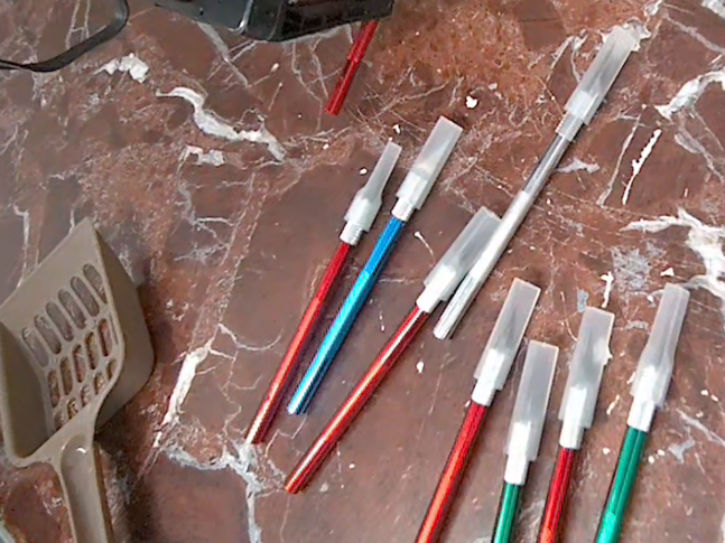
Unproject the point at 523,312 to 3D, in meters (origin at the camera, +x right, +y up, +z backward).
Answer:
(0.066, -0.015, -0.304)

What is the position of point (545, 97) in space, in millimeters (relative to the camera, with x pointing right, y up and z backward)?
(81, 72, -323)

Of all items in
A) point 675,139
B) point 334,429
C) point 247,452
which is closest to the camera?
point 675,139

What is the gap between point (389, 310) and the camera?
1.161ft

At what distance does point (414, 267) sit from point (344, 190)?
2.35 inches

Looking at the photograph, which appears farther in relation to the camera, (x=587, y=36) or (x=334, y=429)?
(x=334, y=429)

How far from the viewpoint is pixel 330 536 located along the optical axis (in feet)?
1.14

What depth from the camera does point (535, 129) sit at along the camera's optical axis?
1.060ft

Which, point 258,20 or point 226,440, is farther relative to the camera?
point 226,440

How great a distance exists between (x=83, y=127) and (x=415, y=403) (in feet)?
1.05

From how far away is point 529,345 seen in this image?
0.30 metres

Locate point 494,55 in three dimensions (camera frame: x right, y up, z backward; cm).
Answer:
(6.3, 9.5, -34.6)

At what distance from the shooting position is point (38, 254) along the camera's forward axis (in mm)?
534

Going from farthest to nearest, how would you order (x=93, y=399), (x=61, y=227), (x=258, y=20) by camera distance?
(x=61, y=227) → (x=93, y=399) → (x=258, y=20)

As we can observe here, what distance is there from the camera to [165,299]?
0.45m

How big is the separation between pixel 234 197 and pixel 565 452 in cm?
23.2

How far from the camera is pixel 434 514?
12.22 inches

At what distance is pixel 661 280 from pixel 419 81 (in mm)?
159

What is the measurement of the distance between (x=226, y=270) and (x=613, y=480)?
0.23 metres

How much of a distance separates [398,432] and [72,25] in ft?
1.31

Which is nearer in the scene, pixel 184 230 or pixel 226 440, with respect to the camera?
pixel 226 440

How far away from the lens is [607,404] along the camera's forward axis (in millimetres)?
279

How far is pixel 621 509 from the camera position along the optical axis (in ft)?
0.86
